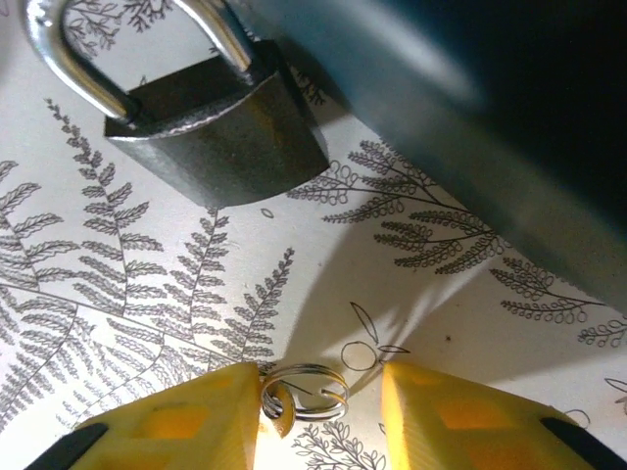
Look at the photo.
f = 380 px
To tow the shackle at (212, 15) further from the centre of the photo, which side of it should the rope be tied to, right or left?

left

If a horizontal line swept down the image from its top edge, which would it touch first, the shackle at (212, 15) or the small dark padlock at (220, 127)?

the shackle

